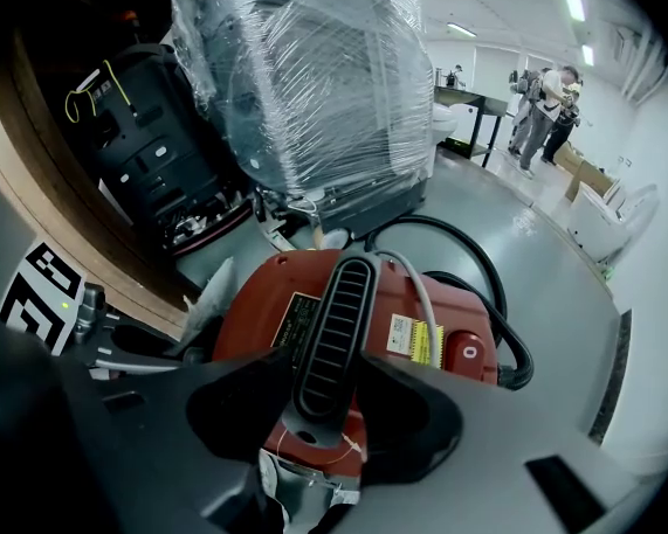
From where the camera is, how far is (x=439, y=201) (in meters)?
0.825

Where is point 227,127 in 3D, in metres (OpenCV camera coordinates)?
(-0.336, -0.446, 0.420)

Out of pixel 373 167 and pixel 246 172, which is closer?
pixel 373 167

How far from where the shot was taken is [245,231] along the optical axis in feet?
2.786

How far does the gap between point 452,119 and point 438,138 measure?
4.92 inches

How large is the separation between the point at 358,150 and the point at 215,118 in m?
0.506

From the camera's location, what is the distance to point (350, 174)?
18.54 inches

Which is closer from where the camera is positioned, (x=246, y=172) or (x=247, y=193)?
(x=246, y=172)

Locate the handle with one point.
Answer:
(336,304)

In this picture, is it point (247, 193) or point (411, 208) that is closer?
point (411, 208)

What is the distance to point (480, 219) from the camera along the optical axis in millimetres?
747

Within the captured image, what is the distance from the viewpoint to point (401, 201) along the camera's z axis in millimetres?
669

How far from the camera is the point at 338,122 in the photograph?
34.5 cm

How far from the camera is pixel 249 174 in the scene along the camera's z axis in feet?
1.786

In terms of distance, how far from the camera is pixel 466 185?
912 millimetres

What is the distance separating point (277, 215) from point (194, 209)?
0.489 meters

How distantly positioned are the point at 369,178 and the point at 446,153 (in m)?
1.241

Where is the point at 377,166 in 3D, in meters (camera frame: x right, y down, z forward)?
(0.134, -0.305, 0.488)
